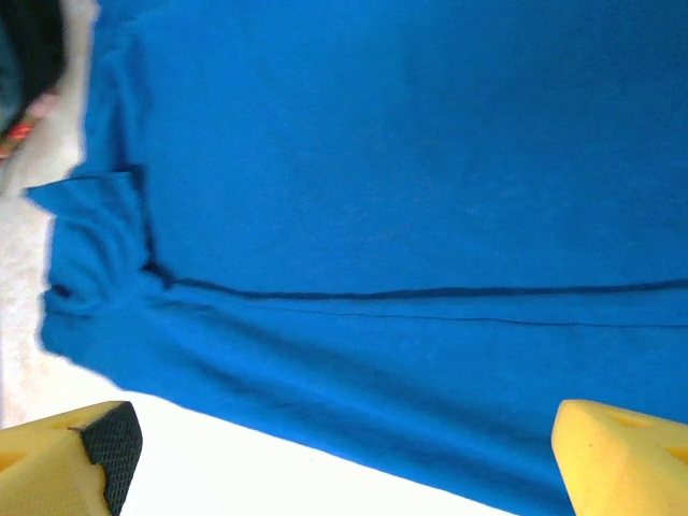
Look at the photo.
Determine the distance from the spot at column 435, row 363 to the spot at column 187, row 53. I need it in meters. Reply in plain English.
Going straight from the spot at column 435, row 363 to the spot at column 187, row 53 covers 0.300 metres.
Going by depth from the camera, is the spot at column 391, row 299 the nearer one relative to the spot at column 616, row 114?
no
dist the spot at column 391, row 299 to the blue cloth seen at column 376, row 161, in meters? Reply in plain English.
The 3D distance between the spot at column 391, row 299 and the blue cloth seen at column 376, row 161 comes to 0.076 metres.
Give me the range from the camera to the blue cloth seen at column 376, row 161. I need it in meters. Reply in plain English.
In this image, the depth of the blue cloth seen at column 376, row 161 is roughly 0.234 metres.
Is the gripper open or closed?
It is open.
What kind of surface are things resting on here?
They are resting on a pale, whitish surface.
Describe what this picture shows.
A blue piece of fabric with some folds and creases lies spread over a pale surface, with two yellow gripper fingers at the lower corners and a blurry dark object at the upper left.
